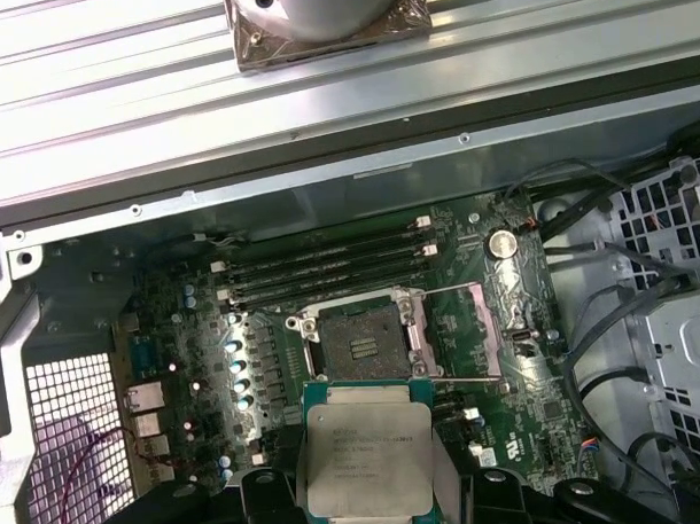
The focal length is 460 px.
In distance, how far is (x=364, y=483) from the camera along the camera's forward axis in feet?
0.504

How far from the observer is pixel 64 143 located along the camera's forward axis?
14.08 inches

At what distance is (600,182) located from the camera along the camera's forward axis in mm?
347

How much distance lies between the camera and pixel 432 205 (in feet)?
1.102

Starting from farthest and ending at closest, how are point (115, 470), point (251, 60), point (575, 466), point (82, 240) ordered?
1. point (251, 60)
2. point (575, 466)
3. point (115, 470)
4. point (82, 240)

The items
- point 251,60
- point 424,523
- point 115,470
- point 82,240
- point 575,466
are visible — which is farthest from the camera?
point 251,60

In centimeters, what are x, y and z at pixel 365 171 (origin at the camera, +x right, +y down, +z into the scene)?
(0.6, -3.7, 18.9)

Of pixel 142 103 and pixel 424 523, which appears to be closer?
pixel 424 523

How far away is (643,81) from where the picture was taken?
189 mm

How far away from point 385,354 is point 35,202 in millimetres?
226

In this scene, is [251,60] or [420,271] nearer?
[420,271]

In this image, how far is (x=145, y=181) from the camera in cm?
18.7

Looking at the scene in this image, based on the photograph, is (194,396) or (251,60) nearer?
(194,396)

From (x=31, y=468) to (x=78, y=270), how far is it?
0.311 feet

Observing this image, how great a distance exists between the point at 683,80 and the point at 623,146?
0.358 feet

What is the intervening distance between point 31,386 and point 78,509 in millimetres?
70

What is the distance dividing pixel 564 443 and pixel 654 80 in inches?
9.55

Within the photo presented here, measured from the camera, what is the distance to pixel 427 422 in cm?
15.7

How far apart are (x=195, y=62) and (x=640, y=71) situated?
0.317 meters

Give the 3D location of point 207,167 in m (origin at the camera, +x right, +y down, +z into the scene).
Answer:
(-0.059, -0.039, 0.188)

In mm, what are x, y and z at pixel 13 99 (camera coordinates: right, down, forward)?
(-270, -130, 358)

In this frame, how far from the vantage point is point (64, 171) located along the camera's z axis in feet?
1.164

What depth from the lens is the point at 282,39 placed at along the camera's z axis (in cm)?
36.1
